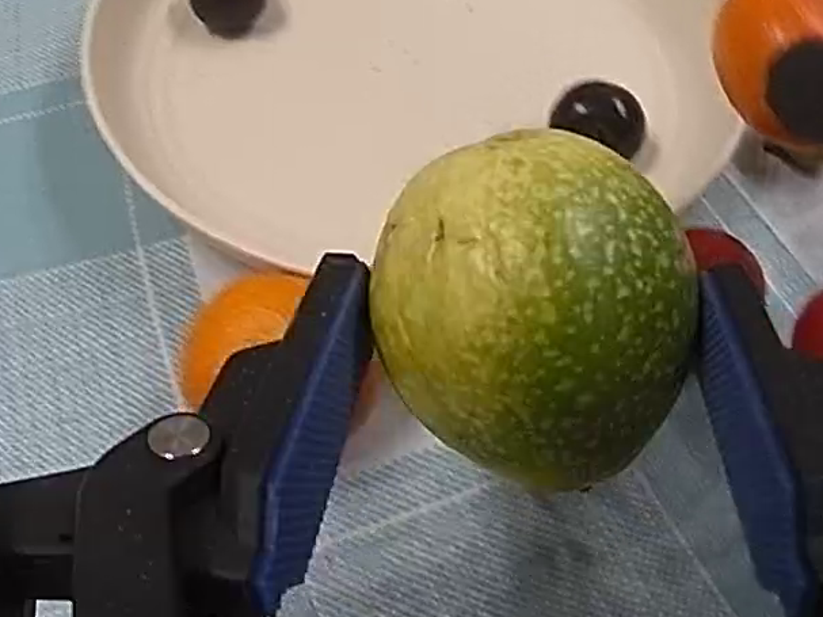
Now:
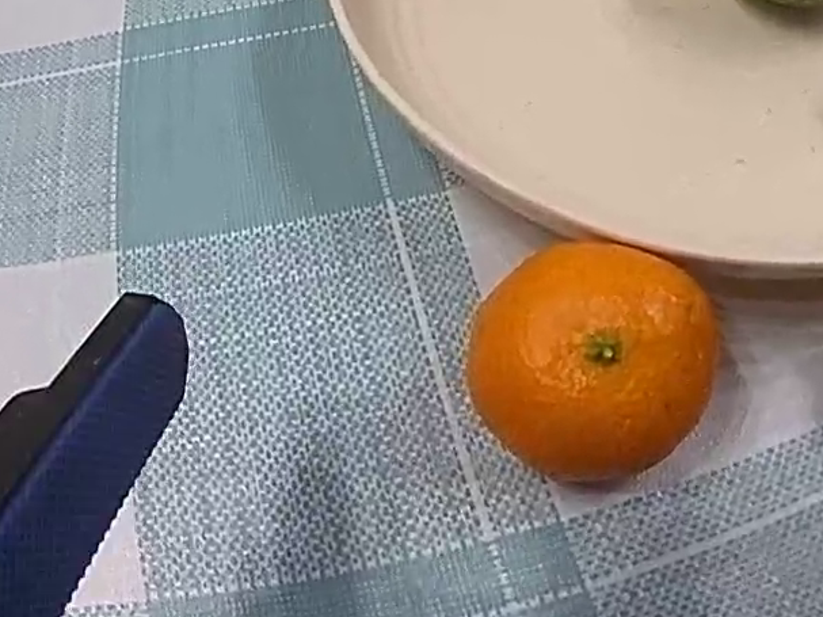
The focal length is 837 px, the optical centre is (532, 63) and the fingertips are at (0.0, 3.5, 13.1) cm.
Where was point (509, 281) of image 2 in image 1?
[209, 308]
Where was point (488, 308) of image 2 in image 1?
[194, 328]
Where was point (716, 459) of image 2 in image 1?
[394, 451]
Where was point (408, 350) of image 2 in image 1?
[151, 367]
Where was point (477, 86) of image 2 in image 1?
[211, 147]
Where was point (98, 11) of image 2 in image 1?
out of view
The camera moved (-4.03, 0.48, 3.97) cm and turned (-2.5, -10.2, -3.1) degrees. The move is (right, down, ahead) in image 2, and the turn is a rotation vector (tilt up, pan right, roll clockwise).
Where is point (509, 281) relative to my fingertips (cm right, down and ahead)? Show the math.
In image 1: (209, 308)
Lens distortion: too large to triangulate
Depth by eye ≈ 14.9 cm
Right of the camera = (x - centre x) × depth / focal length = (509 - 532) × 14.9 / 837 = -0.4 cm
Down from the camera = (y - centre y) × depth / focal length = (281 - 63) × 14.9 / 837 = 3.9 cm
From the fingertips = (right, down, depth) - fingertips = (-0.4, 3.9, 14.9) - (0.0, 3.5, 13.1) = (-0.4, 0.4, 1.8) cm
Between the fingers? no
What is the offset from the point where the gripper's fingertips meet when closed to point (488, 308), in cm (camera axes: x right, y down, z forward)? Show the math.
In image 1: (194, 328)
Lens distortion: too large to triangulate
Depth by eye ≈ 14.6 cm
Right of the camera = (x - centre x) × depth / focal length = (488 - 532) × 14.6 / 837 = -0.8 cm
Down from the camera = (y - centre y) × depth / focal length = (308 - 63) × 14.6 / 837 = 4.3 cm
From the fingertips = (right, down, depth) - fingertips = (-0.8, 4.3, 14.6) - (0.0, 3.5, 13.1) = (-0.8, 0.8, 1.5) cm
Between the fingers? maybe
